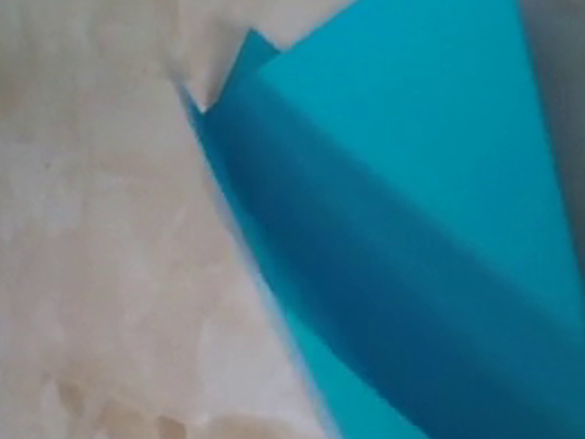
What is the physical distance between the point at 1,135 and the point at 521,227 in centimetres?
14.2

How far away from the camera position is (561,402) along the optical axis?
0.353 feet

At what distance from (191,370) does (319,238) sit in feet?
0.14

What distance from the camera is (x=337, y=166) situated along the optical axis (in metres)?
0.14

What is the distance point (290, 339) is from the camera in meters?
0.15

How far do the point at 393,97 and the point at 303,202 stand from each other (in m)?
0.02

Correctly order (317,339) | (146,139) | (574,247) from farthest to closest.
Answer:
(146,139)
(317,339)
(574,247)

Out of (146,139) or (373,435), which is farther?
(146,139)

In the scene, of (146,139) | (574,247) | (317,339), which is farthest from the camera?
(146,139)

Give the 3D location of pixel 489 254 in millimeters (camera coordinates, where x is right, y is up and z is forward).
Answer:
(27, -5, 118)

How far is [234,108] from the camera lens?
159 millimetres

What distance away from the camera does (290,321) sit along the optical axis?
146 mm

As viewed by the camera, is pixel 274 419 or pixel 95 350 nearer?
pixel 274 419

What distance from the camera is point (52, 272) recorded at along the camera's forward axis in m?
0.20

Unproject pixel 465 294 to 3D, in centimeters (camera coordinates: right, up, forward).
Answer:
(2.4, -1.0, 12.1)

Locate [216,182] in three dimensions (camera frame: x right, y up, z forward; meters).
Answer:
(-0.013, 0.006, 0.161)

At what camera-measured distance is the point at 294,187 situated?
14.6 cm

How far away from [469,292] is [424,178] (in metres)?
0.02

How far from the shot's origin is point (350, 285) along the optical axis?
136 millimetres

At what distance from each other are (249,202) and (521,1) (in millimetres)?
58

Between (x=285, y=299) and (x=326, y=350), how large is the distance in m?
0.01

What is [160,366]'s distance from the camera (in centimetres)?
17.5

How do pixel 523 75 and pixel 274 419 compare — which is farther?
pixel 274 419
